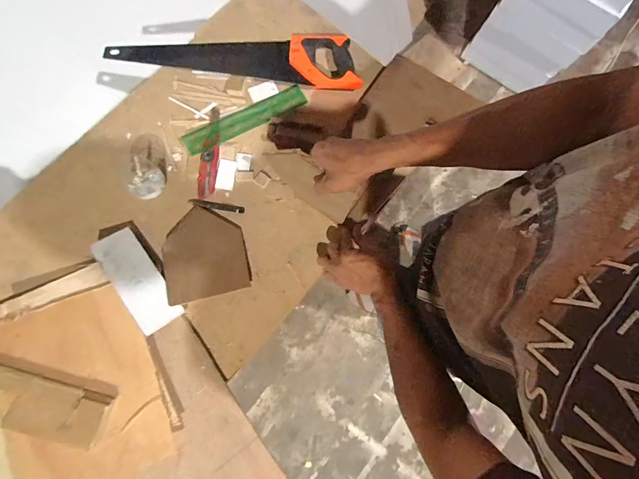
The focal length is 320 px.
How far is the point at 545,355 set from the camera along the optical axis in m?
0.189

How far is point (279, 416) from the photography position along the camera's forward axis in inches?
46.43

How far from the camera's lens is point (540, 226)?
0.900ft

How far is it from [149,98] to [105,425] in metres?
0.575

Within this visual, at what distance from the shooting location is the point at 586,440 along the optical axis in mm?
160

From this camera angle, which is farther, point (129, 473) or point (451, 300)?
point (129, 473)

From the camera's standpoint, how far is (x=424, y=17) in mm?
1531

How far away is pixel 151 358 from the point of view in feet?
1.681

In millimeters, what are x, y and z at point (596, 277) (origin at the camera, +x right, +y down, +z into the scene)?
(159, 22, 184)

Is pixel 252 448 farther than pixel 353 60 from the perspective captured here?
No

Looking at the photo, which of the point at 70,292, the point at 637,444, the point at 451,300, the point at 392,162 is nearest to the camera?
the point at 637,444

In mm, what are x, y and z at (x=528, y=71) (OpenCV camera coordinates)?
(870, -701, 1336)

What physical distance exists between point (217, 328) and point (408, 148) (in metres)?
0.406

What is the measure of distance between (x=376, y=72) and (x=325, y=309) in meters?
0.907

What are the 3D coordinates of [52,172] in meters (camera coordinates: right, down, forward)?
(-0.507, -0.127, 0.610)

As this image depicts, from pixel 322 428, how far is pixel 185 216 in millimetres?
999

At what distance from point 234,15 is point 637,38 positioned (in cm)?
183.9

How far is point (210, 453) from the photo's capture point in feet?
1.603

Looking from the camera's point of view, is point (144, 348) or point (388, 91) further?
point (388, 91)

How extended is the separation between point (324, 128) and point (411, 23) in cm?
123.1

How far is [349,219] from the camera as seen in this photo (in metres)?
0.583

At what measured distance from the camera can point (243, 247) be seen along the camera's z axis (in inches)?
22.66

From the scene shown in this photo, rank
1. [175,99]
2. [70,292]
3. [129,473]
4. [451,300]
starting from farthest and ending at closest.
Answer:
[175,99], [70,292], [129,473], [451,300]
